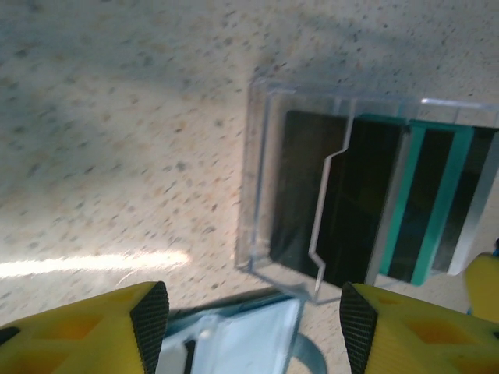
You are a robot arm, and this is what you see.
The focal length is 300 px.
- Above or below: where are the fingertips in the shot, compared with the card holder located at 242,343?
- above
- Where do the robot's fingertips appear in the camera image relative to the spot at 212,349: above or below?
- above
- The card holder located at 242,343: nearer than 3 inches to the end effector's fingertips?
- no
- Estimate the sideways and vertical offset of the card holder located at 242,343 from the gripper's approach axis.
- left by 0.3 inches and down by 3.9 inches
